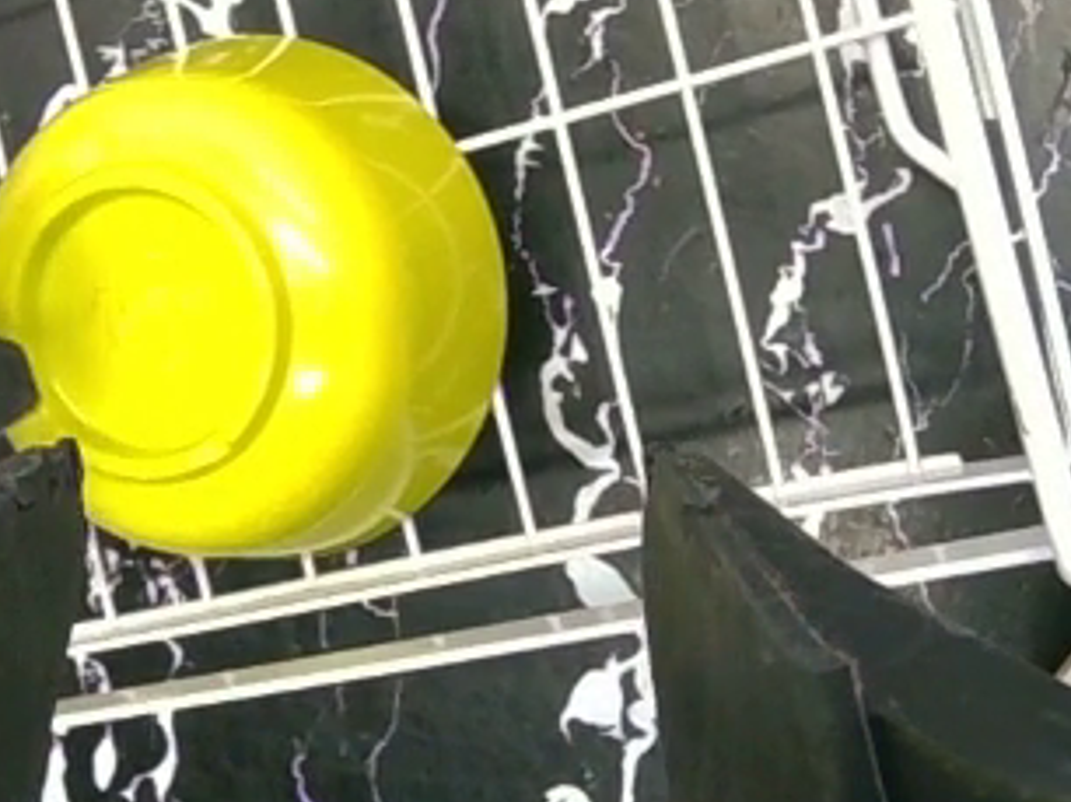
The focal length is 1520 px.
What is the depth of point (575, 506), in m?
0.36
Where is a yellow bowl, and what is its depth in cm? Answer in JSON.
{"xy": [236, 253], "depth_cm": 27.8}
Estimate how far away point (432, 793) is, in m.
0.38
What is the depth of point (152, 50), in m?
0.38
